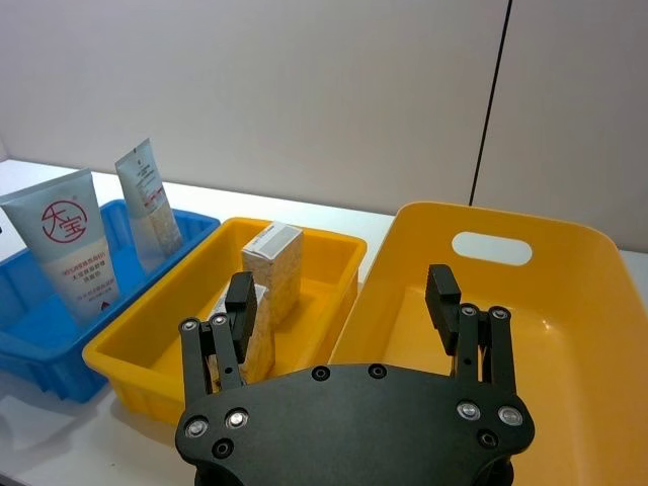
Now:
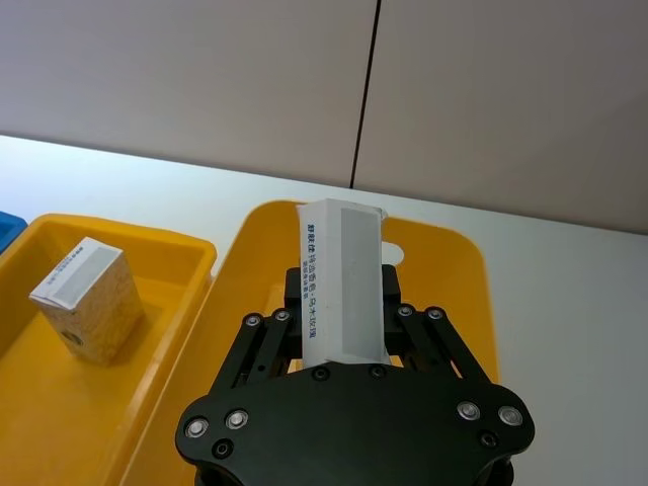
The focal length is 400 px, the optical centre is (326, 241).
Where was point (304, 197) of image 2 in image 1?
hidden
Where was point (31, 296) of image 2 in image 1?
[243, 249]
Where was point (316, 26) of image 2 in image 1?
[446, 85]
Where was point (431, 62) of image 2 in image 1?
[545, 106]
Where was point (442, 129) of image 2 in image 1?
[556, 164]
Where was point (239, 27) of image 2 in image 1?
[384, 91]
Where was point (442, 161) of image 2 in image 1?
[556, 194]
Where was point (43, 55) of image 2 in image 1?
[229, 122]
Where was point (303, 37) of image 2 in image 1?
[434, 94]
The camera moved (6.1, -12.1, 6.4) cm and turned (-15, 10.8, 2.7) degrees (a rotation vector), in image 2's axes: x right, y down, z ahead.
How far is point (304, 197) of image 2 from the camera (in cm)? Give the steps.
In image 1: hidden, so can't triangulate
Estimated depth ~ 53.3 cm
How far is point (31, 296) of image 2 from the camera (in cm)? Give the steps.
In image 1: (243, 249)
Lens distortion: small
Without the rotation = (243, 249) rotated by (15, -10.8, -2.7) degrees = (154, 146)
Parallax in y = 146 - 296 = -150 px
Pixels from centre = 146 - 241 = -95 px
Depth = (focal length * move down - pixels from centre * move ahead) / parallax = (400 * (-12.1) - (-95) * 6.4) / (-150) = (-4840 - (-608)) / (-150) = -4232 / (-150) = 28.2 cm
